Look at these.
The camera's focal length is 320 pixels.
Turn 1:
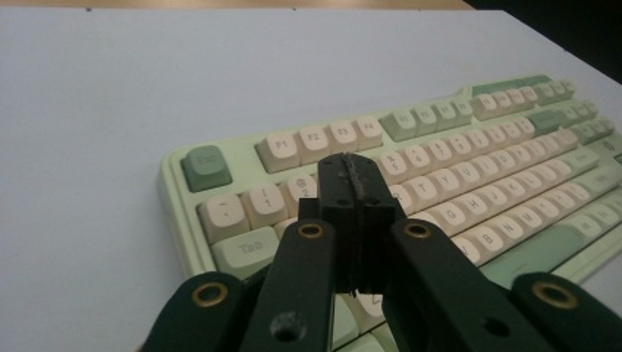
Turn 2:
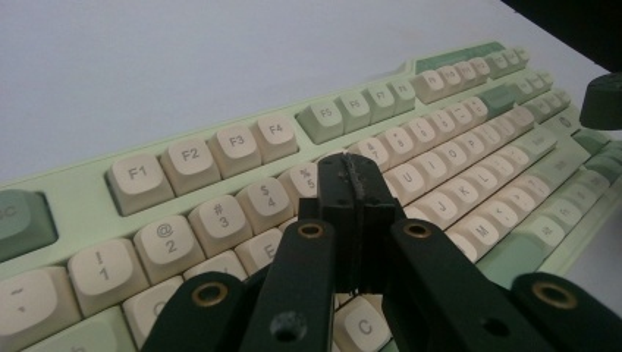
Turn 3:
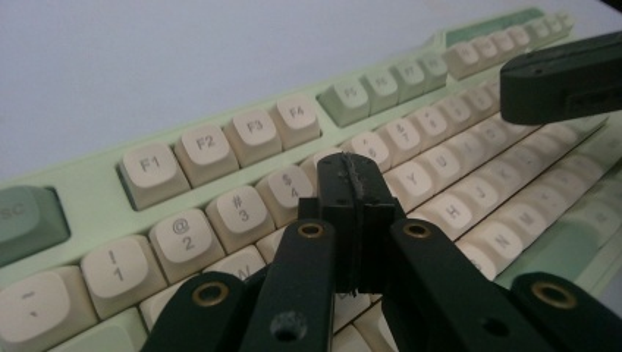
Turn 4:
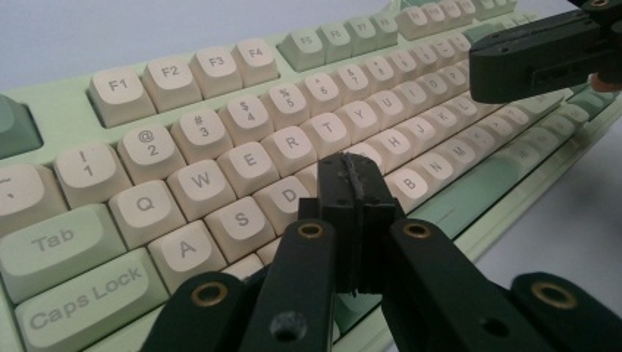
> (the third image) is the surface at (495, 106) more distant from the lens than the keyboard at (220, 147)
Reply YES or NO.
YES
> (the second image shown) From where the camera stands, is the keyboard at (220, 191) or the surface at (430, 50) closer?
The keyboard at (220, 191).
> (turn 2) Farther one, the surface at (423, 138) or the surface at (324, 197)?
The surface at (423, 138) is farther.
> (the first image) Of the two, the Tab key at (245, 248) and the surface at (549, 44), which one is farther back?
The farther one is the surface at (549, 44).
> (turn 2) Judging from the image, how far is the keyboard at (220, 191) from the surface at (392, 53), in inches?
About 8.9 inches.
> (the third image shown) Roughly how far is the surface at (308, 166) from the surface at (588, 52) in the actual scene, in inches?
Roughly 4.6 inches in a straight line.
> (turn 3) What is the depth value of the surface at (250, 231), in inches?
4.0 inches from the camera.
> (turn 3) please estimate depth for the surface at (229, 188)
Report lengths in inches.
Estimated at 4.4 inches.
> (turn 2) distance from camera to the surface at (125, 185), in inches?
It's about 4.2 inches away.
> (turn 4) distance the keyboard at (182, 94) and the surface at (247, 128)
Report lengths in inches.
Looks like 1.1 inches.
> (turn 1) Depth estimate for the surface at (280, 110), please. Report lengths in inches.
About 9.5 inches from the camera.
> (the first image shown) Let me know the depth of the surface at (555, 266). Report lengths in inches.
I'd say 6.6 inches.
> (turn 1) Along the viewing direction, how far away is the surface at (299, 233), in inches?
That's 2.8 inches.
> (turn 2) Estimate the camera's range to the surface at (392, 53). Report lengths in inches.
Somewhere near 11.2 inches.
